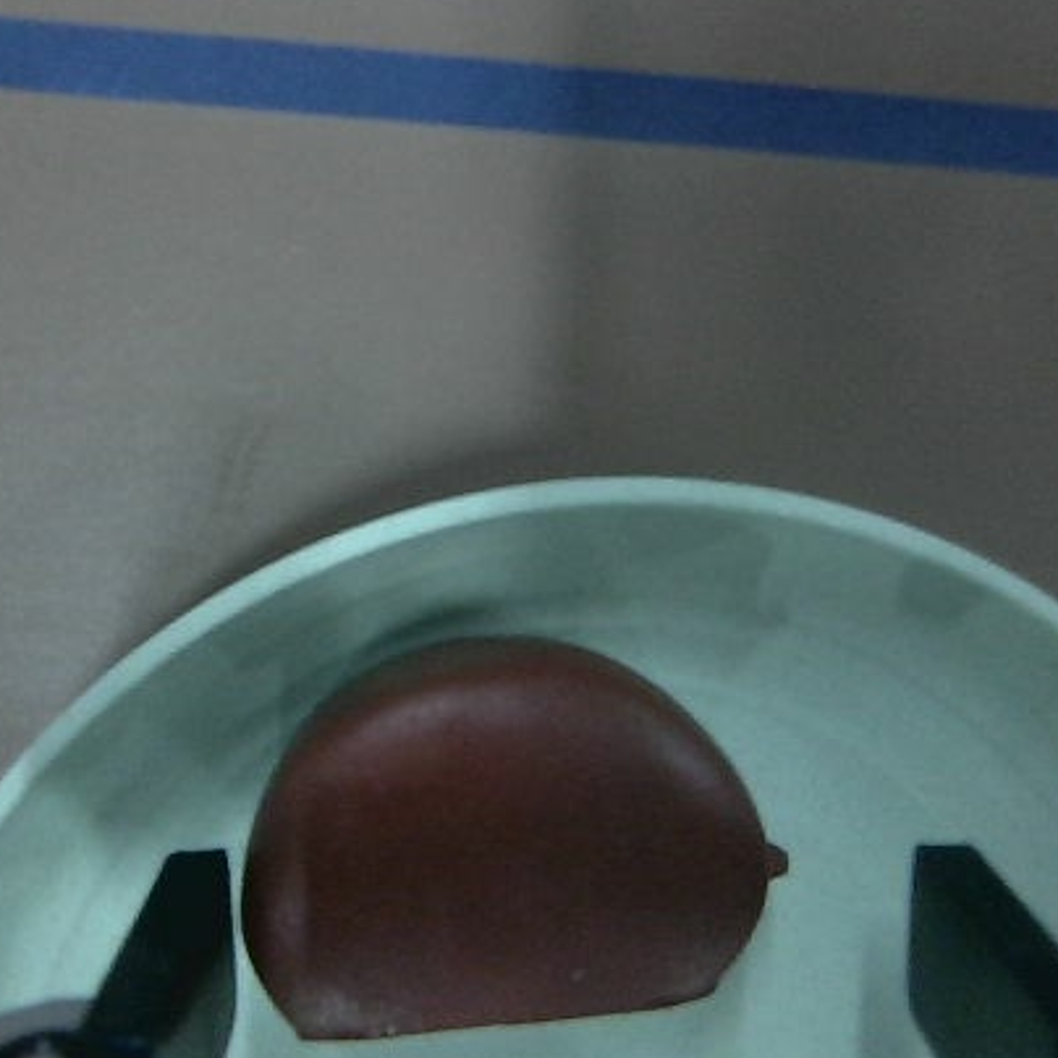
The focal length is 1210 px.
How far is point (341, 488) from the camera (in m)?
0.17
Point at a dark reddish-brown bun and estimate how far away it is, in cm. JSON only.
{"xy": [506, 836], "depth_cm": 13.8}
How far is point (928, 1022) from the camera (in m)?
0.11
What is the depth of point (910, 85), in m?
0.18
